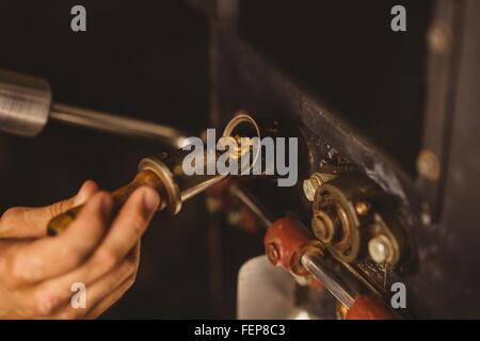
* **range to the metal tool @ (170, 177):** 80.3 cm
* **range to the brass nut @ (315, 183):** 82.7 cm
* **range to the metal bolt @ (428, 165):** 72.6 cm
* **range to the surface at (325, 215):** 78.1 cm
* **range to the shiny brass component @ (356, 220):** 76.2 cm
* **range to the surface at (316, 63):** 85.4 cm
